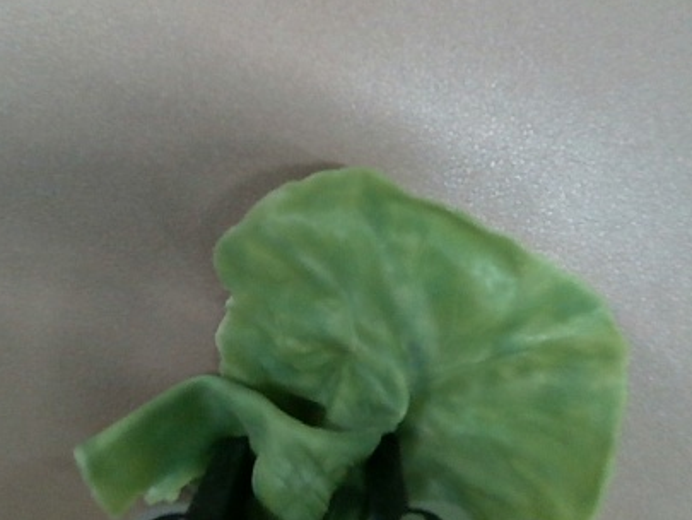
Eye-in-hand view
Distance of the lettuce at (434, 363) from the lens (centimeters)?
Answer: ~13.8 cm
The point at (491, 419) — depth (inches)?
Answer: ~5.4 in
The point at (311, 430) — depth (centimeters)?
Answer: ~13.5 cm
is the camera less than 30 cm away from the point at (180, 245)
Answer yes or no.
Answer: yes
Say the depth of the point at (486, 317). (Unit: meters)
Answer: ~0.135 m
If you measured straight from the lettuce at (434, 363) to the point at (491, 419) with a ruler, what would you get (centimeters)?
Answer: ~1.7 cm
